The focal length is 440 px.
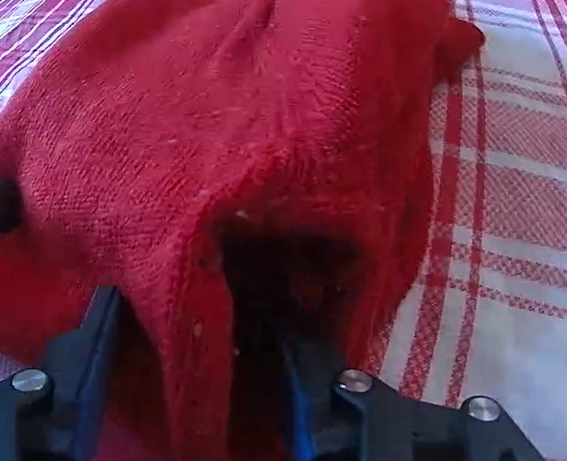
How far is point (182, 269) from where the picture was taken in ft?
0.266

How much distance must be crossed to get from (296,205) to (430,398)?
0.231 feet

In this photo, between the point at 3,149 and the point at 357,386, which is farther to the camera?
the point at 3,149

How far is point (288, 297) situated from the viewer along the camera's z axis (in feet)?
0.333

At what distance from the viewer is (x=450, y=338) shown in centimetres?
12.2

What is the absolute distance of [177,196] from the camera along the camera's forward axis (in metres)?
0.103

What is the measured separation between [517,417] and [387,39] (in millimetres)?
109

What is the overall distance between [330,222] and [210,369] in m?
0.038

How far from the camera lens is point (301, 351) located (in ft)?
0.296

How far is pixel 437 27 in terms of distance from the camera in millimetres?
133

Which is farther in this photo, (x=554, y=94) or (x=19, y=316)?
(x=554, y=94)

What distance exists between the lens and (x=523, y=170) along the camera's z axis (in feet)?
0.495

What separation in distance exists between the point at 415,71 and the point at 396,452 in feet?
0.328

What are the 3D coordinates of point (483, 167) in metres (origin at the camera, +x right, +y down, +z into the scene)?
(0.078, -0.022, 0.156)

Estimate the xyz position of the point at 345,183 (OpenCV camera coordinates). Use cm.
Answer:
(1.3, -0.9, 9.1)

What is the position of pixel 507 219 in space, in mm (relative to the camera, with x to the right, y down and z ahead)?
(80, -2, 142)

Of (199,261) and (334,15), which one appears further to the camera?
(334,15)

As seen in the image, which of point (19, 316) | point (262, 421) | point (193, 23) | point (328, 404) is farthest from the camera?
point (193, 23)

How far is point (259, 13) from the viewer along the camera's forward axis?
15.9 cm

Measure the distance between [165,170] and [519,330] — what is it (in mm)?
113

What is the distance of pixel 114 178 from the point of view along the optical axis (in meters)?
0.119

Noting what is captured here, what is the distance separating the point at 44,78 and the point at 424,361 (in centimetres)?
18.5

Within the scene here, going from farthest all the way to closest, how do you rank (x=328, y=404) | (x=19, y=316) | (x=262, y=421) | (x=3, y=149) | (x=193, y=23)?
(x=193, y=23) > (x=3, y=149) > (x=19, y=316) > (x=262, y=421) > (x=328, y=404)
